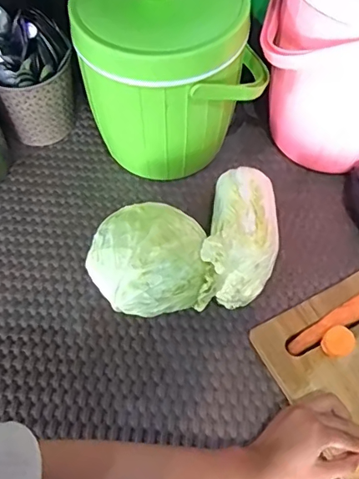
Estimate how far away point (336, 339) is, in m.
0.565
